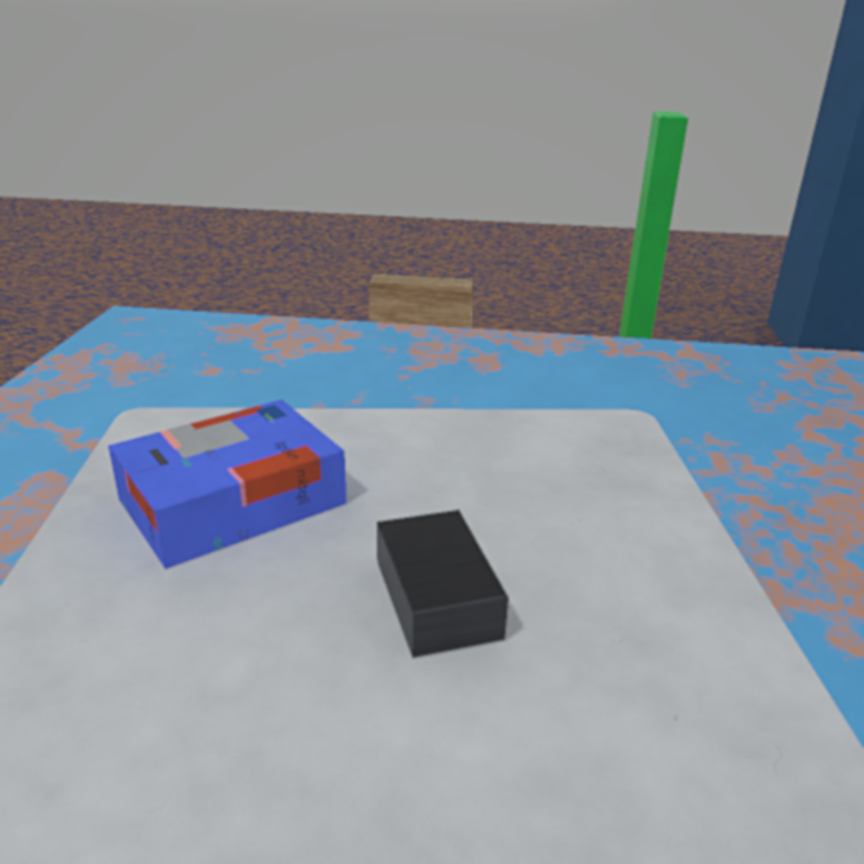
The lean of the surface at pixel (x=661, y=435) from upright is 85 degrees.
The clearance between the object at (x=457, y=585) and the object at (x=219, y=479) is 59 millimeters.
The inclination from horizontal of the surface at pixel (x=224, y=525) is 90 degrees.
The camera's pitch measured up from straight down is 61 degrees.
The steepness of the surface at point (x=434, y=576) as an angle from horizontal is 0 degrees.
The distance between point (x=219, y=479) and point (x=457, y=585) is 148 millimeters.
